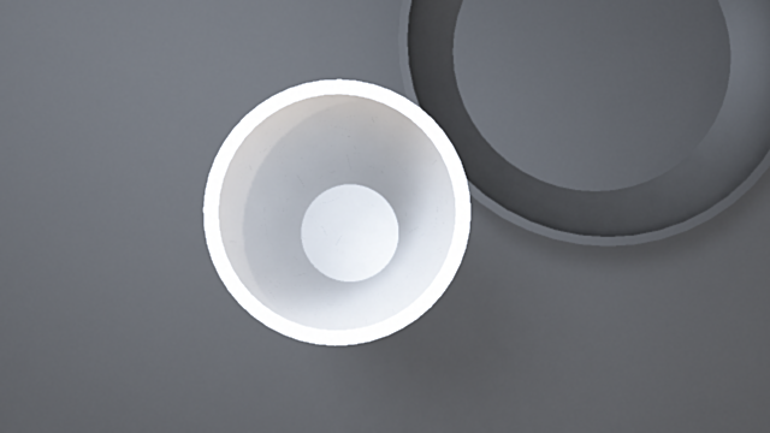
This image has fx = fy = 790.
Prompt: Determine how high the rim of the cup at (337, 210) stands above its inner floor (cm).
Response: 10.4

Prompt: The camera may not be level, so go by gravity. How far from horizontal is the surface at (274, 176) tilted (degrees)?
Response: 82

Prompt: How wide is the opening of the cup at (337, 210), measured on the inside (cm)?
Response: 6.7

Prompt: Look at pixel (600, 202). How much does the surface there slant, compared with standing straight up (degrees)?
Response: 58

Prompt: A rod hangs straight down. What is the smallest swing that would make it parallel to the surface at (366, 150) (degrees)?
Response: 8

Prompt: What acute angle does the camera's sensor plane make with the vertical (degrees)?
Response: 85

